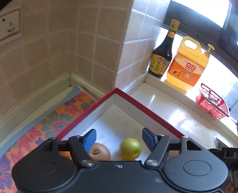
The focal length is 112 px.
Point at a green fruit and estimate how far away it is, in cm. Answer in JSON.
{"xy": [130, 149], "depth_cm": 18.4}
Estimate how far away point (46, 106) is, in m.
0.305
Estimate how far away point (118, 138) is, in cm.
25.8
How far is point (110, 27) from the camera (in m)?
0.197
